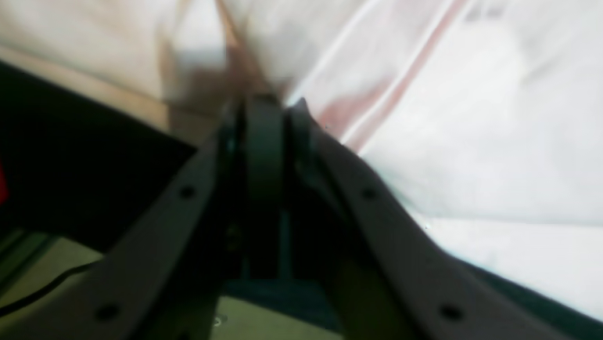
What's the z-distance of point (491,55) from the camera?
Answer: about 11.4 centimetres
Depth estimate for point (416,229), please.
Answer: about 7.3 centimetres
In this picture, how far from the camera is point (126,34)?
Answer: about 13.0 centimetres
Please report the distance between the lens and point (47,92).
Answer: about 14.4 centimetres
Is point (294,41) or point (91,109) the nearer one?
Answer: point (294,41)
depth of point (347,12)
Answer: about 11.6 centimetres
